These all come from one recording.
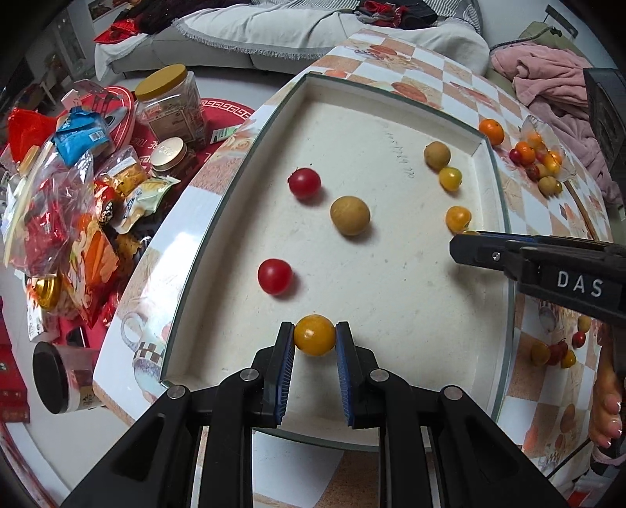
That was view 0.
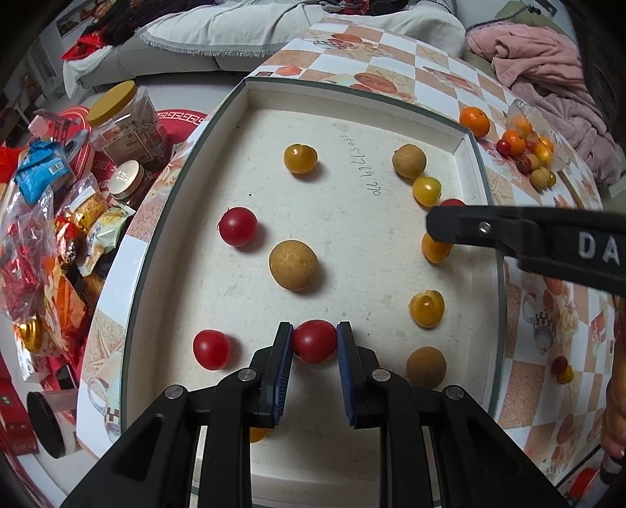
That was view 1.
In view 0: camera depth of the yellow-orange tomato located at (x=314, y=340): 4.3 inches.
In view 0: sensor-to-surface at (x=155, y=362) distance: 5.1 inches.
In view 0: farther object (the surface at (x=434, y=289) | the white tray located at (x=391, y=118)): The white tray located at (x=391, y=118).
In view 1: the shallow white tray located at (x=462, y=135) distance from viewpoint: 6.7 inches.
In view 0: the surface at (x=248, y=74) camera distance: 41.7 inches.
